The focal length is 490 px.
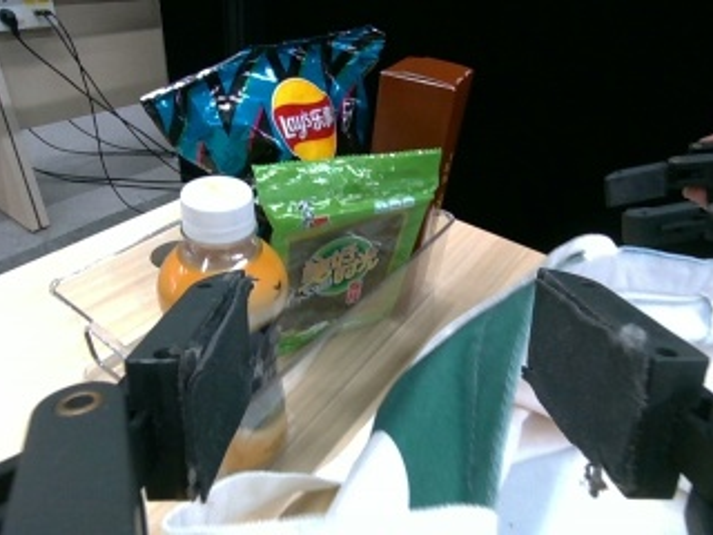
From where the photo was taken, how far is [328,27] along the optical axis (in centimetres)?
122.3

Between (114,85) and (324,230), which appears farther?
(114,85)

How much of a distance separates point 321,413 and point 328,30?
1.147 metres

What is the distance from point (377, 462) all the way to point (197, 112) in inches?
8.30

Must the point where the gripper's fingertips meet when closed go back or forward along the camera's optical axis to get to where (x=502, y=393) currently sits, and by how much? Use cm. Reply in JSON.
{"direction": "forward", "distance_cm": 4.2}

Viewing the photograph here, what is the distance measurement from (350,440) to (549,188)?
0.956 metres

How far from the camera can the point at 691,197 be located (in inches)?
13.33

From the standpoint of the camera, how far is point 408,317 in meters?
0.408

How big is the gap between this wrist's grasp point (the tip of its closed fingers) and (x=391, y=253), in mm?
219

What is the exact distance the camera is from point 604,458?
78 millimetres

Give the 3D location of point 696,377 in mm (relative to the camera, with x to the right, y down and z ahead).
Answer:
(47, 15, 67)

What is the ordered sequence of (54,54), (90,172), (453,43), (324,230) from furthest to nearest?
1. (90,172)
2. (54,54)
3. (453,43)
4. (324,230)

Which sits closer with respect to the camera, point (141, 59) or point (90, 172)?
point (141, 59)

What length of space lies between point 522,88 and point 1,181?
155.8cm

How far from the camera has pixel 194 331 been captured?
0.075 meters

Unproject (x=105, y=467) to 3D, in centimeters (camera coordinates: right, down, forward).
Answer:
(-2.8, 2.2, 5.3)

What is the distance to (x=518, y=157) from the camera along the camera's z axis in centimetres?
111.3

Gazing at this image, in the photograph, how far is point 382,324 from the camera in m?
0.371

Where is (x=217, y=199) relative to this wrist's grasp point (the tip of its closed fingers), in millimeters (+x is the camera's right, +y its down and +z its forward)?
(-65, -35, 82)

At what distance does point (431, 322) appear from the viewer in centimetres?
40.9

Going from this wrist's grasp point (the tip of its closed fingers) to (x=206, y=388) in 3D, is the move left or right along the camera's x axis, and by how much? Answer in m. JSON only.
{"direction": "left", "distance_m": 0.032}

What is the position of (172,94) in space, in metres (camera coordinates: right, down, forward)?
(-0.103, -0.097, 0.270)

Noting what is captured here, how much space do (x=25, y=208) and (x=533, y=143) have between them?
1.509m

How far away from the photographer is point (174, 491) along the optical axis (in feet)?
0.240

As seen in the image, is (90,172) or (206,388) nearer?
(206,388)

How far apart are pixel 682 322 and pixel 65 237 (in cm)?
169.8

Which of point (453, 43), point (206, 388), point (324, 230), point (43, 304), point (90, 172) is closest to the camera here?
point (206, 388)
